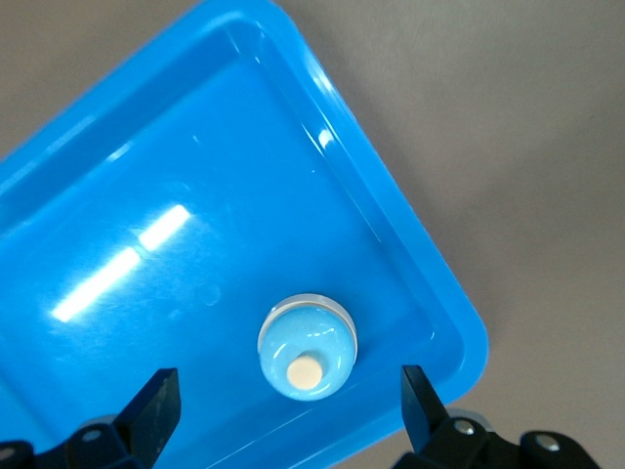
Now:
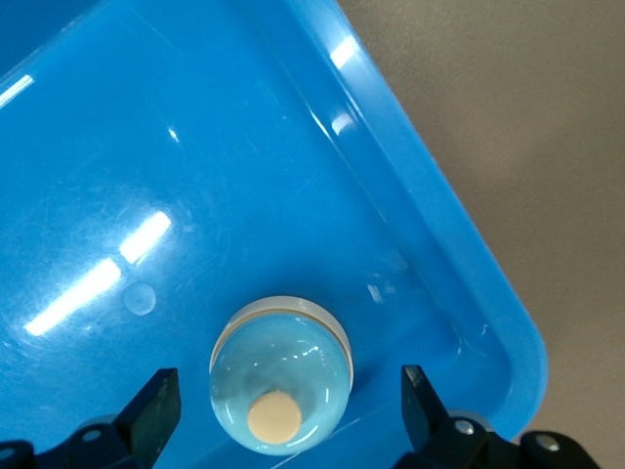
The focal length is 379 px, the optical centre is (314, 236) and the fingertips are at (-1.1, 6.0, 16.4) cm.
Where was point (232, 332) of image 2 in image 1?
[275, 318]
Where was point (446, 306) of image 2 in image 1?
[420, 300]
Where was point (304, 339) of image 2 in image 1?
[323, 323]
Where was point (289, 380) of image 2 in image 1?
[314, 349]
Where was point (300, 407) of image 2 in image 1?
[321, 367]
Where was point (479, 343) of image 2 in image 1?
[445, 328]
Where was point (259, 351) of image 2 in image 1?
[293, 330]
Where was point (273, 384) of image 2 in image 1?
[303, 351]
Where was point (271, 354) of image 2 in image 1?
[302, 332]
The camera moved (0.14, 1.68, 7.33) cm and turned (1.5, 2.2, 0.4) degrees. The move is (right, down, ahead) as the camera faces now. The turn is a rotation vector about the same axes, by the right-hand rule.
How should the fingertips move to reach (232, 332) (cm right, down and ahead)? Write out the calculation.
Match in image 1: (275, 318)
Lens distortion: small
Without the rotation = (275, 318) rotated by (-1.5, -2.2, -0.4) degrees = (261, 329)
Shift in x = 261 - 232 = 29 px
Pixels from centre = 261 - 314 = -53 px
Depth = (focal length * move right - pixels from centre * move ahead) / shift = (379 * 0.14 - (-53) * 7.33) / 29 = (53.06 - (-388.49)) / 29 = 441.55 / 29 = 15.2 cm
Right of the camera = (x - centre x) * depth / focal length = (232 - 314) * 15.2 / 379 = -3.3 cm
Down from the camera = (y - centre y) * depth / focal length = (332 - 236) * 15.2 / 379 = 3.9 cm
From the fingertips = (right, down, depth) - fingertips = (-3.3, 3.9, 15.2) - (-1.1, 6.0, 16.4) = (-2.2, -2.1, -1.2) cm
Is that point where the fingertips would close? no
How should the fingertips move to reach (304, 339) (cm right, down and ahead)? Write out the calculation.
Match in image 1: (323, 323)
Lens distortion: small
Without the rotation = (323, 323) rotated by (-1.5, -2.2, -0.4) degrees = (309, 333)
Shift in y = 333 - 339 = -6 px, too small to triangulate
Estimated depth ≈ 15.3 cm
Right of the camera = (x - centre x) * depth / focal length = (304 - 314) * 15.3 / 379 = -0.4 cm
Down from the camera = (y - centre y) * depth / focal length = (339 - 236) * 15.3 / 379 = 4.2 cm
From the fingertips = (right, down, depth) - fingertips = (-0.4, 4.2, 15.3) - (-1.1, 6.0, 16.4) = (0.7, -1.8, -1.1) cm
Is that point where the fingertips would close? no
